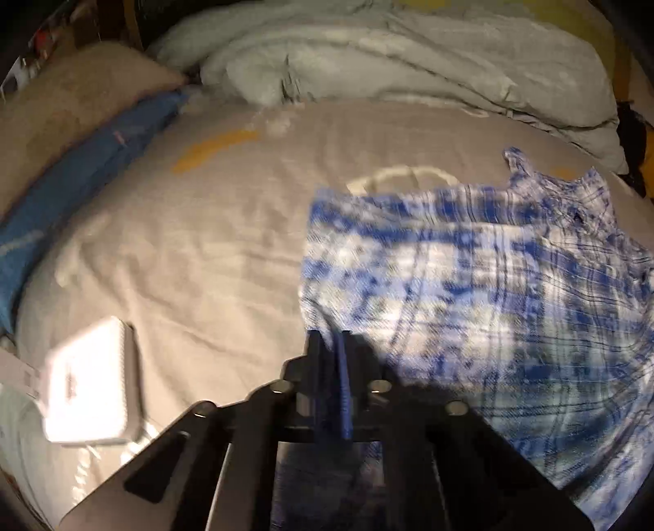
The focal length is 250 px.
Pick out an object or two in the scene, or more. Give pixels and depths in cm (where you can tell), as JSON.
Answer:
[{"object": "blue pillow", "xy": [82, 172]}, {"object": "bed", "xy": [213, 244], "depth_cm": 18.5}]

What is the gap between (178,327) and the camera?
139 millimetres

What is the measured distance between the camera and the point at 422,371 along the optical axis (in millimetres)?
105

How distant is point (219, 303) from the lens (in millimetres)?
150

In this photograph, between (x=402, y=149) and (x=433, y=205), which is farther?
(x=402, y=149)

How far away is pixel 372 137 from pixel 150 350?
33.6 cm

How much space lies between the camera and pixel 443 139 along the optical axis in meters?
0.29

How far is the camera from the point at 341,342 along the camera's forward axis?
0.359 ft

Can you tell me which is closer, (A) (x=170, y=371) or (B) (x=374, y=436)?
(B) (x=374, y=436)

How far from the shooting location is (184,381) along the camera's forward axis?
4.63 inches

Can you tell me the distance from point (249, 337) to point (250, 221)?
0.10 meters

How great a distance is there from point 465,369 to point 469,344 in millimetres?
13

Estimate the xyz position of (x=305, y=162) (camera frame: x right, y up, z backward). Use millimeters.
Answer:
(-22, 122, -261)

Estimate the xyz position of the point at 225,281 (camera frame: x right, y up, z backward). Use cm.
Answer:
(-6.7, -0.6, -16.1)

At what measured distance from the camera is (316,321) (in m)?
0.13

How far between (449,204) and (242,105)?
18.59 inches

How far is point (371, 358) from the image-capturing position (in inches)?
3.79

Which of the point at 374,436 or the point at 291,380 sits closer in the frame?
the point at 374,436
